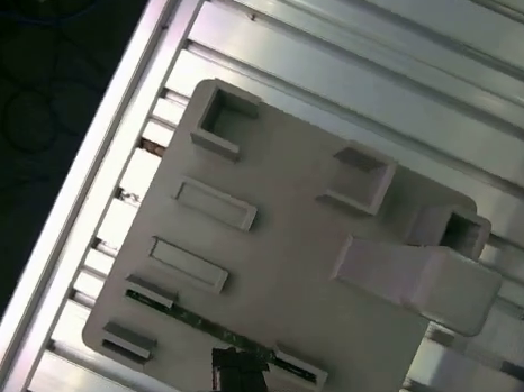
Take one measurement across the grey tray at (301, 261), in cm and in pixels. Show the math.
True span ≈ 21.8 cm
Opposite edges: (140, 207), (422, 338)
Span in the image = sqrt((422 - 140)^2 + (338 - 207)^2) = 311 px
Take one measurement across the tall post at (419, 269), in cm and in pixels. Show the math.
True span ≈ 2.7 cm
Opposite edges: (404, 306), (430, 246)
Span in the image = sqrt((430 - 404)^2 + (306 - 246)^2) = 65 px
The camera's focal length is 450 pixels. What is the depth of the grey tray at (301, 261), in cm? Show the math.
Depth = focal length * true span / span in the image = 450 * 21.8 / 311 = 31.5 cm
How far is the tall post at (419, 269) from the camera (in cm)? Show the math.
Depth = focal length * true span / span in the image = 450 * 2.7 / 65 = 18.7 cm
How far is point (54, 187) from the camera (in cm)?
114.6
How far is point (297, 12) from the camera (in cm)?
32.6
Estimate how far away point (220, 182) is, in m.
0.312
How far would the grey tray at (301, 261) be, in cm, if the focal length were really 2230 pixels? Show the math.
Depth = focal length * true span / span in the image = 2230 * 21.8 / 311 = 156.3 cm
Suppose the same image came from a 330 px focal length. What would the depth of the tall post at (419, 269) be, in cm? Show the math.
Depth = focal length * true span / span in the image = 330 * 2.7 / 65 = 13.7 cm
